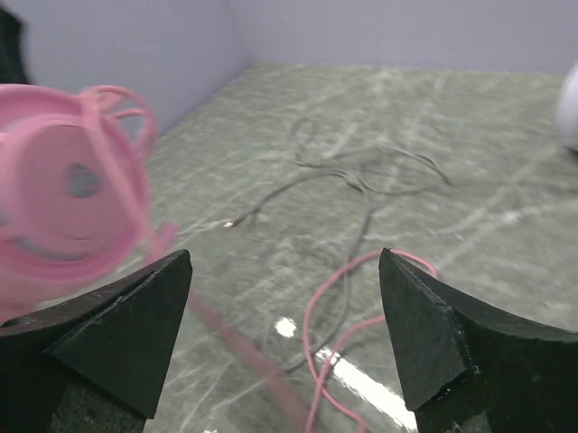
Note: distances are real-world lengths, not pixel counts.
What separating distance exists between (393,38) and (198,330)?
577 mm

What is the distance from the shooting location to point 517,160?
1.351ft

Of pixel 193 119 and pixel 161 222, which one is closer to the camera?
pixel 161 222

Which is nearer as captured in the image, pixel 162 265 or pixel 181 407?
pixel 162 265

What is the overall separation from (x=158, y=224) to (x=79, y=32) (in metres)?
0.43

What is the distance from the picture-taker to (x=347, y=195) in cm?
47.2

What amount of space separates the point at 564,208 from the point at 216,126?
2.066ft

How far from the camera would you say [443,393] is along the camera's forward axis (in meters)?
0.08

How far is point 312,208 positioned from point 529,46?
1.259 ft

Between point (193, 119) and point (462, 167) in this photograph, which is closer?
point (462, 167)

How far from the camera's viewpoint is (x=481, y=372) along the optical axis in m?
0.07

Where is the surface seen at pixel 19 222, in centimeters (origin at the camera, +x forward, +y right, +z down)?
(14.4, -11.4, 0.3)

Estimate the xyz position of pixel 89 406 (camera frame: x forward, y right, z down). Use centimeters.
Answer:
(7.9, -4.6, 4.3)

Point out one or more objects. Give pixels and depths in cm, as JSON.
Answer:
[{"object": "ear cup", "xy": [72, 198], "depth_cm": 16.2}]

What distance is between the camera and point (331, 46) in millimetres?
736

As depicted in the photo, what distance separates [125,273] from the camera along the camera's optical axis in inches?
20.89

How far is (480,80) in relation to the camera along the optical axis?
54.0 cm

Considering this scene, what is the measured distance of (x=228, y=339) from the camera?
0.39 meters
